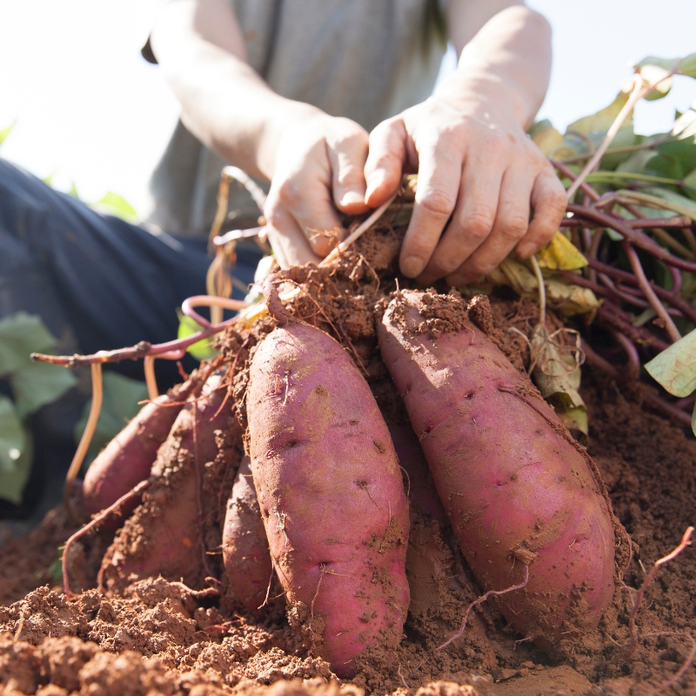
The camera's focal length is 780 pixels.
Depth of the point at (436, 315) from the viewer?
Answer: about 39.0 centimeters
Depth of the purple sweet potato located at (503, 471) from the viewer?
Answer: about 36.2 centimeters
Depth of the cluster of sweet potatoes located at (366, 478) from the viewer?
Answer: about 36.1 centimeters
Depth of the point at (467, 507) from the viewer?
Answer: about 36.5 centimeters
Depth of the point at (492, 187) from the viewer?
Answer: about 41.1 centimeters
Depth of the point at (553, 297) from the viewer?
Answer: about 44.9 centimeters
